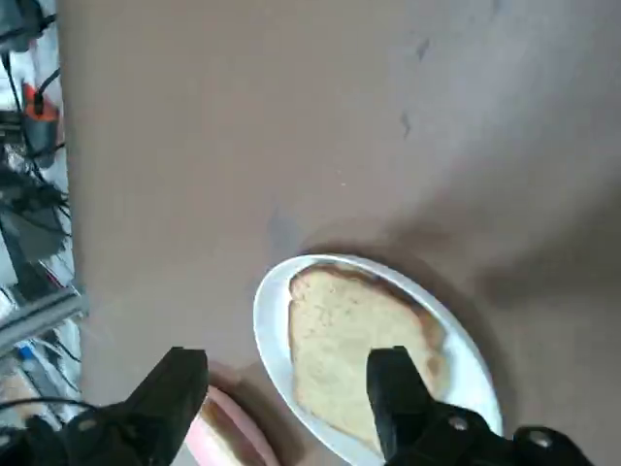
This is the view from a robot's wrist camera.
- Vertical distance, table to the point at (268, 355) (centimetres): 2
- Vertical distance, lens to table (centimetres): 18
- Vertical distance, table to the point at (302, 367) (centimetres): 2
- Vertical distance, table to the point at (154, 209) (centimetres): 0
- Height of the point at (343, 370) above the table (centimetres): 2
